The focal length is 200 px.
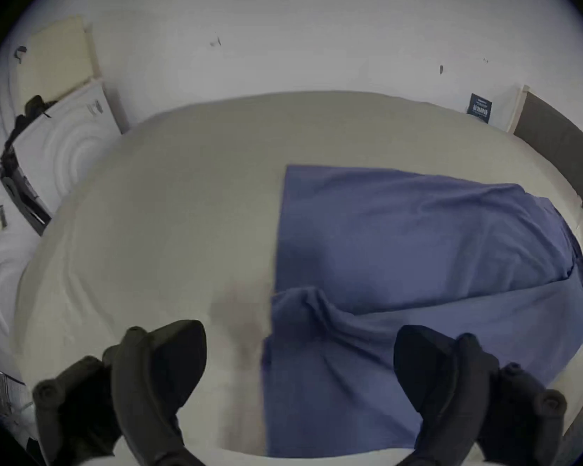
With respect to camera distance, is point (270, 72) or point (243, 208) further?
point (270, 72)

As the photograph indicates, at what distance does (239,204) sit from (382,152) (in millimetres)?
249

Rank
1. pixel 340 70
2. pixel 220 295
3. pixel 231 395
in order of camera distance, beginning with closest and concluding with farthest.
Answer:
pixel 231 395
pixel 220 295
pixel 340 70

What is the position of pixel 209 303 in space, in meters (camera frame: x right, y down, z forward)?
(-0.075, 0.063, 0.164)

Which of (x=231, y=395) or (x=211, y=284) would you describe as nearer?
(x=231, y=395)

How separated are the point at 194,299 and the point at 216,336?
0.142 feet

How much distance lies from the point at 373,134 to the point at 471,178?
0.696 feet

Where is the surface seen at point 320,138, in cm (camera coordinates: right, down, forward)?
(5.1, -17.6, 34.1)

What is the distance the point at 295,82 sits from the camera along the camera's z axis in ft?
2.257

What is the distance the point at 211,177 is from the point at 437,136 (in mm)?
504

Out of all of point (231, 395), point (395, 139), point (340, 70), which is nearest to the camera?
point (231, 395)

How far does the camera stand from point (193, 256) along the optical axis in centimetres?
19.7

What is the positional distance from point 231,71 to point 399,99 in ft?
2.310

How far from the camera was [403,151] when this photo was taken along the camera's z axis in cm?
30.2

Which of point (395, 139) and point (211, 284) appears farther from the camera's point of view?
point (395, 139)

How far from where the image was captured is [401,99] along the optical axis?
1.980ft

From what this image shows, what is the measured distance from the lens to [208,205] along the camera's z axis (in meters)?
0.245

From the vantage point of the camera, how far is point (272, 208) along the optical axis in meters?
0.229

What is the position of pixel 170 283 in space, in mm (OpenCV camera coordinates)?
(-126, 52, 179)

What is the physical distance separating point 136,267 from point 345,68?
93.0 cm

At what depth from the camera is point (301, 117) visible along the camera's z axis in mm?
427

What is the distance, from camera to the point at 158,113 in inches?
30.27

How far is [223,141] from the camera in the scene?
1.230ft
